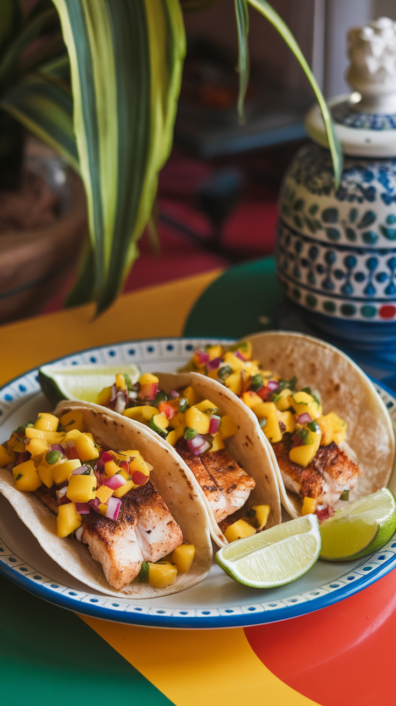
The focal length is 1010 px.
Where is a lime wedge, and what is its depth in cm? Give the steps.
Location: (274, 554)
Edge pixels: (224, 570), (319, 537)
Apparent span = sqrt((319 - 224)**2 + (570 - 537)**2) = 101 px
Real span ~ 5.2 cm
Distance = focal length * real span / apparent span = 1010 * 5.2 / 101 = 52.0 cm
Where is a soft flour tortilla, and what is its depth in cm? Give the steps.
Location: (334, 397)
Edge pixels: (284, 331), (384, 485)
Apparent span = sqrt((384 - 284)**2 + (485 - 331)**2) = 184 px
Real span ~ 11.9 cm
Distance = focal length * real span / apparent span = 1010 * 11.9 / 184 = 65.3 cm
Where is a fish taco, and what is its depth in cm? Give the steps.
Location: (308, 417)
Edge pixels: (242, 341), (373, 492)
Apparent span = sqrt((373 - 242)**2 + (492 - 341)**2) = 200 px
Real span ~ 12.3 cm
Distance = focal length * real span / apparent span = 1010 * 12.3 / 200 = 62.1 cm
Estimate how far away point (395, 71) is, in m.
0.682
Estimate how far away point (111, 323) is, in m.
0.813
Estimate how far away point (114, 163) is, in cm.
72.9
